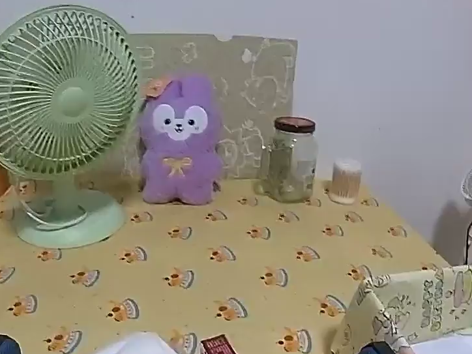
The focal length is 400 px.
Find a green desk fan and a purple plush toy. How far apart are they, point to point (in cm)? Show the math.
Green desk fan: at (57, 84), depth ≈ 41.5 cm
Purple plush toy: at (180, 125), depth ≈ 64.7 cm
Gap across the image ≈ 13.5 cm
Depth gap = 64.7 − 41.5 = 23.2 cm
Total distance = √(gap across the image² + depth gap²) = √(13.5² + 23.2²) = 26.8 cm
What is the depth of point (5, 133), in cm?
41.6
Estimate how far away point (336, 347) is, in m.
0.344
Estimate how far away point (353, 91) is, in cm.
72.2
